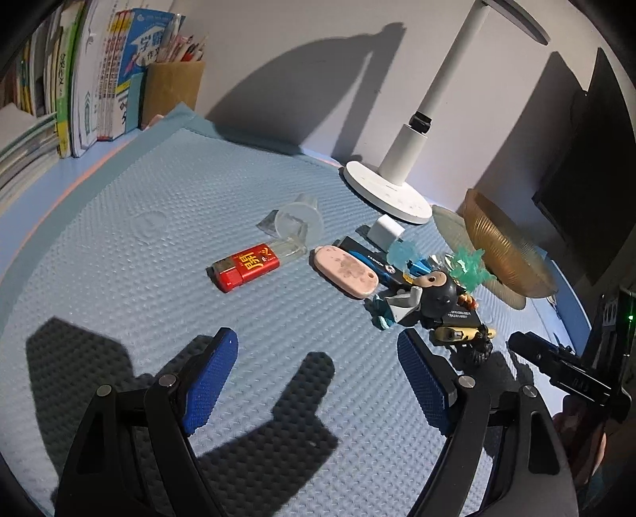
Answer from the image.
Question: Give an estimate of the distance between the red lighter @ (246, 267) and the smooth pink oval case @ (345, 271). Report lengths in cm.
Answer: 7.5 cm

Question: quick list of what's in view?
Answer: books, pencil cup, lamp, red and clear item, pink oval case, white cube, pile of small trinkets, gold bowl, dark screen, gripper jaws

Question: Report the depth difference of the surface at (422, 204) with respect to the red lighter @ (246, 267). Report lengths in cm.
Answer: 20.3 cm

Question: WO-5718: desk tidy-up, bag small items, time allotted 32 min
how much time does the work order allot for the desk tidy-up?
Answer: The work order allots 32 min.

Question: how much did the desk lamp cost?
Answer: can't tell from the photo

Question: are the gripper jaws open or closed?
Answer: open

Question: depth of the smooth pink oval case @ (345, 271)
Report lengths in cm.
Answer: 18.7 cm

